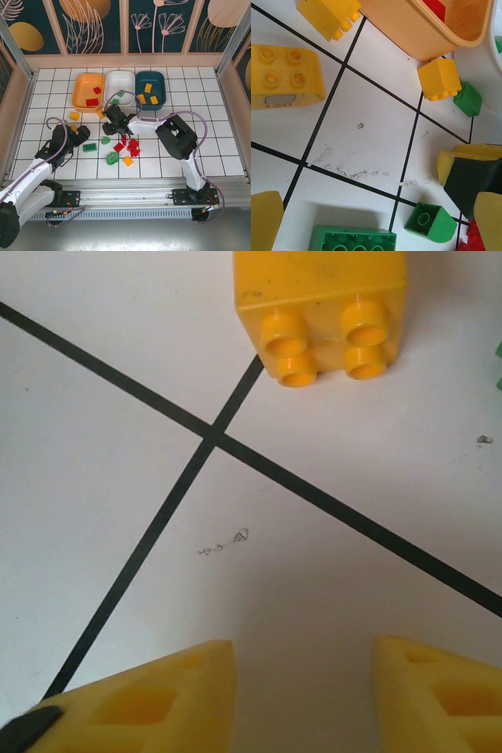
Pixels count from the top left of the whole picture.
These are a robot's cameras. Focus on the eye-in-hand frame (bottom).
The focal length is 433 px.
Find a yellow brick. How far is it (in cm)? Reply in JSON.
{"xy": [319, 301], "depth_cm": 7.9}
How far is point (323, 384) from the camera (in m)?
0.108
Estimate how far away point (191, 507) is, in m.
0.109
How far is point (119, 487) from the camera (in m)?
0.114
